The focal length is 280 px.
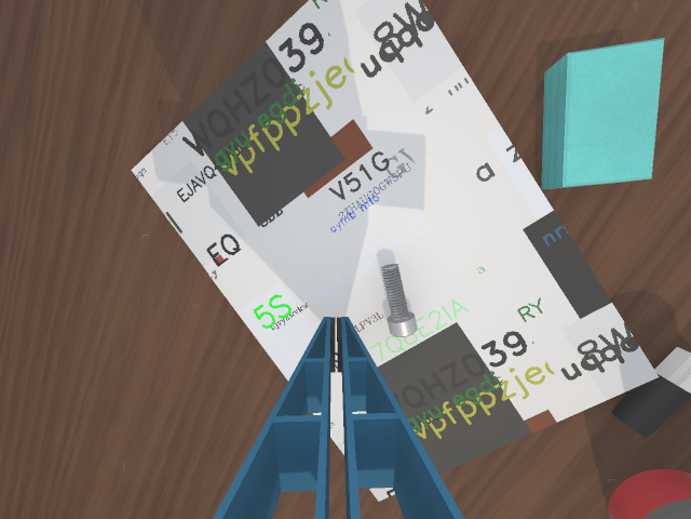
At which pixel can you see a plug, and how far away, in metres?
[658,395], 0.123 metres

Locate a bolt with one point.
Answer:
(397,304)

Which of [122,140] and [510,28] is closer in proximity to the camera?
[510,28]

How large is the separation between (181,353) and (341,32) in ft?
0.61

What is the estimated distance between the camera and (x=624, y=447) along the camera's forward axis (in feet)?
0.46

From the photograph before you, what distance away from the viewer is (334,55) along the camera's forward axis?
0.11m

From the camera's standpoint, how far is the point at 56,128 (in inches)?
5.95

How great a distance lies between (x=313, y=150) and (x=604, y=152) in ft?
0.37

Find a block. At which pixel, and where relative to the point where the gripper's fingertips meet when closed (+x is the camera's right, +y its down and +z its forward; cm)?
(601, 115), offset (10.0, -8.6, -1.8)

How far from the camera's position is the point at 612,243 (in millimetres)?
125

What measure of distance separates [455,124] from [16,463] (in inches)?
14.22

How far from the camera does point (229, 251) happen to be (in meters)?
0.14

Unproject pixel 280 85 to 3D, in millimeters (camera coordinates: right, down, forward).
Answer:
(-28, -75, 119)

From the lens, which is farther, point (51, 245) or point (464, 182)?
point (51, 245)

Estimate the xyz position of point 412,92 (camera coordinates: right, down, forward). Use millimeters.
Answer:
(27, -68, 112)

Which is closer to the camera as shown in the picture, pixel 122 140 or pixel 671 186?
pixel 671 186

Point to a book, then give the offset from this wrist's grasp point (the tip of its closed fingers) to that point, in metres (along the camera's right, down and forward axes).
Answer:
(382, 185), offset (0.020, -0.065, -0.001)

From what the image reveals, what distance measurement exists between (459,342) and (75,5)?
0.25 m

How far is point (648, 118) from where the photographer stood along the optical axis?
0.332 ft

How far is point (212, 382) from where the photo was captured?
0.17 meters

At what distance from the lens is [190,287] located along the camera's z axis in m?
0.16
